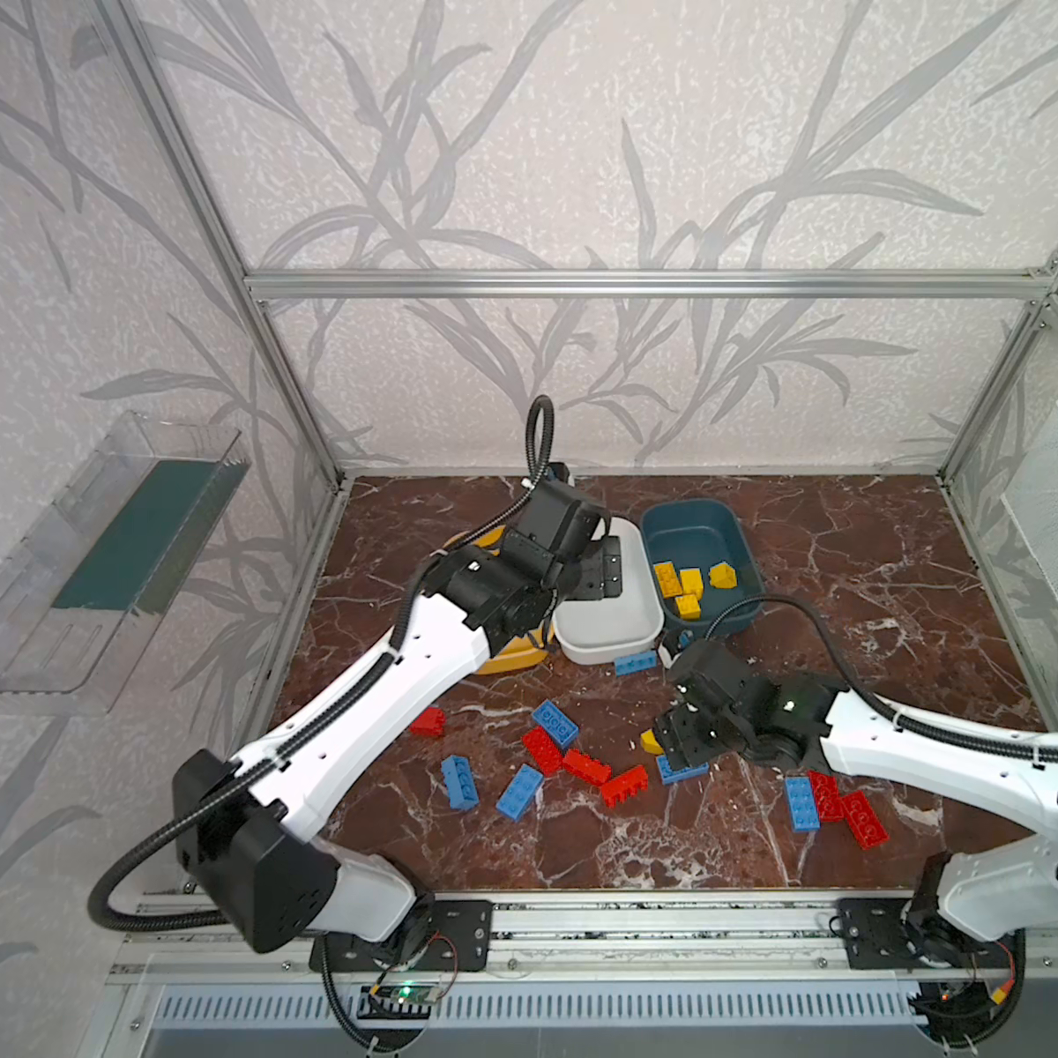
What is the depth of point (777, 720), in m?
0.577
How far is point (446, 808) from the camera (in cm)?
83.5
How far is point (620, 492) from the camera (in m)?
1.207
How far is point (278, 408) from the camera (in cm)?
109.5
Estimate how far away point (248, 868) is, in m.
0.388
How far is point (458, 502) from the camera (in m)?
1.192
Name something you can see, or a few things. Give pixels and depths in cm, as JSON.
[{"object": "blue brick right group", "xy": [801, 800], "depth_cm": 83.9}, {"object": "green circuit board", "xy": [411, 1000], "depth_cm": 71.1}, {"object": "right base wiring", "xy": [972, 1008], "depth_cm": 71.7}, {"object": "red brick", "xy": [867, 827], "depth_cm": 81.3}, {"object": "red brick", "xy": [623, 788], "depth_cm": 83.9}]
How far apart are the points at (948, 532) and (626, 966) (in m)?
0.863
